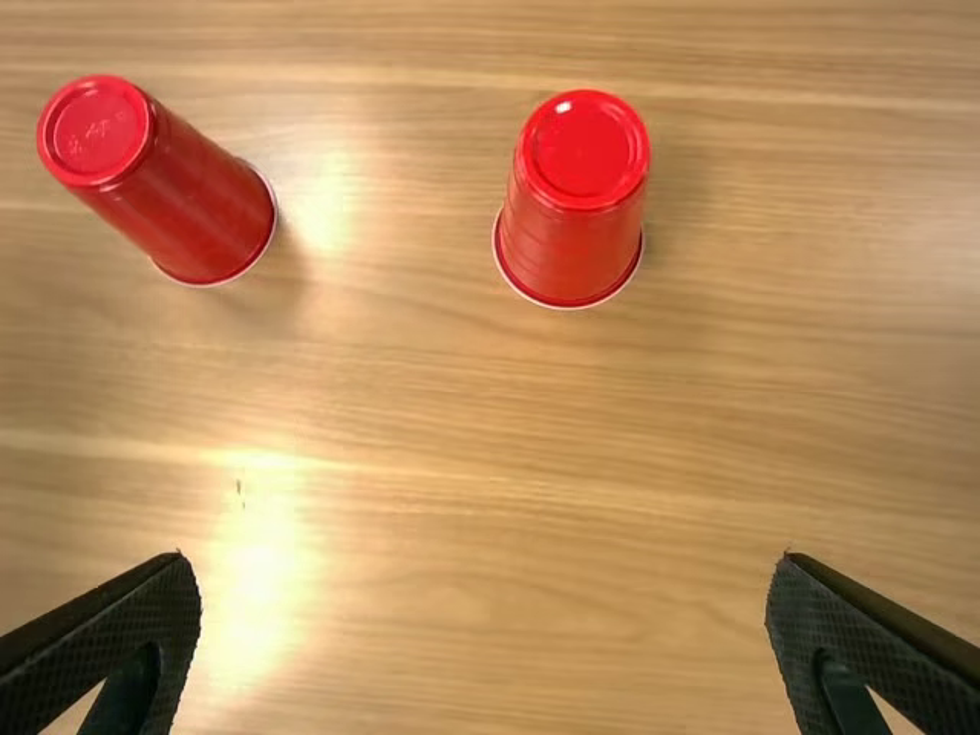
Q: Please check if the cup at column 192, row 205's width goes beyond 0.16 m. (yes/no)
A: No
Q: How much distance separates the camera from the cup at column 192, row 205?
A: Around 33.9 cm.
